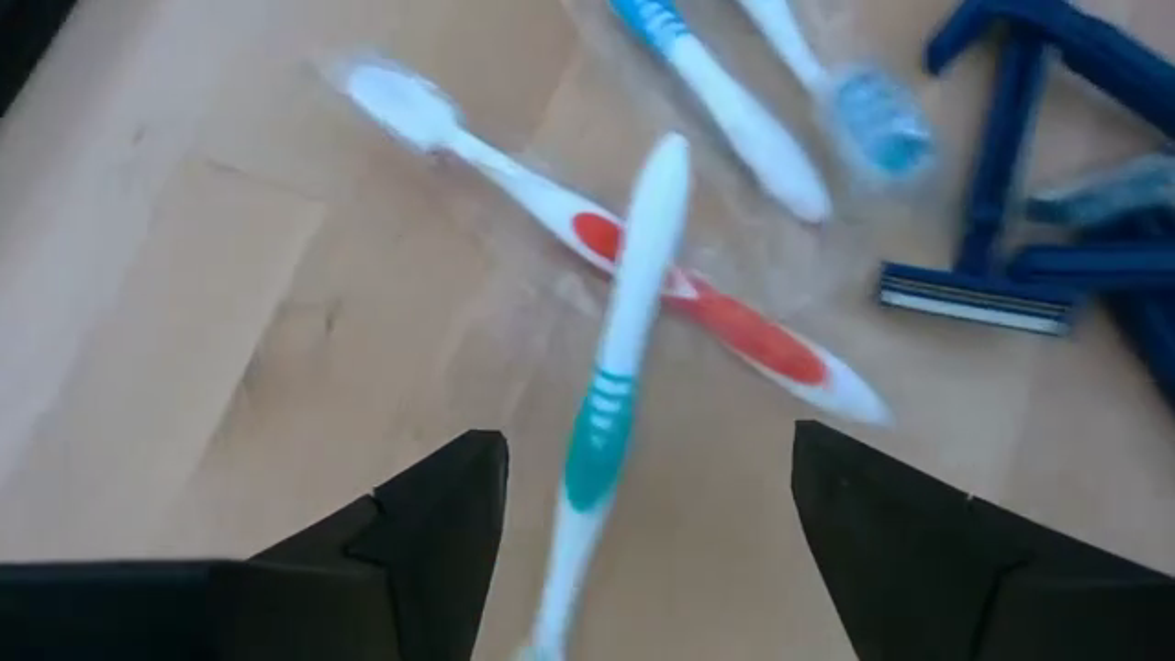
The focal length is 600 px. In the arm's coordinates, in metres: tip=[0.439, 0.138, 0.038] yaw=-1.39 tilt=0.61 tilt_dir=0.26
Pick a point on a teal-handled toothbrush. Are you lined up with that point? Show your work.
Teal-handled toothbrush: at (610, 375)
Spot straight below the gripper: (643, 454)
Offset right in the image ≈ -0.007 m
Offset up in the image ≈ 0.017 m
Image right, in the arm's axes = (cos(yaw), sin(yaw)) = (cos(-1.39), sin(-1.39)) = (0.180, -0.984)
Image up, in the arm's axes = (-sin(yaw), cos(yaw)) = (0.984, 0.180)
Move = offset right × image right + offset up × image up = -0.007 × (0.180, -0.984) + 0.017 × (0.984, 0.180) = (0.015, 0.010) m
Goal = tip + move = (0.439, 0.138) + (0.015, 0.010) = (0.454, 0.148) m
Distance to move = √(0.015² + 0.010²) = 0.018 m
Lined up (within 0.02 m)? 0.018 < 0.02, so yes
